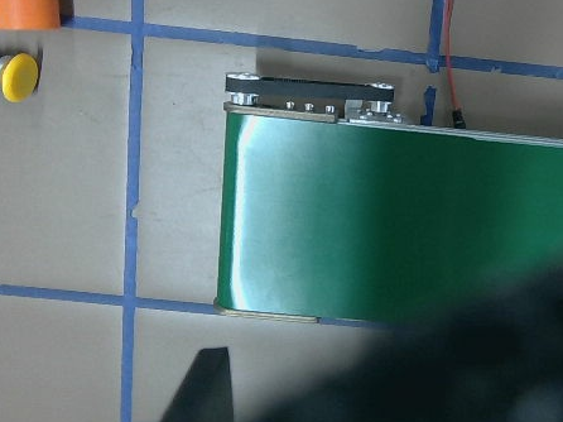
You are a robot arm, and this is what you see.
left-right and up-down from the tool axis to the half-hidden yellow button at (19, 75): left by 28.0 centimetres, up by 8.0 centimetres
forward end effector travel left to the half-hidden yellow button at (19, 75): 30.7 centimetres
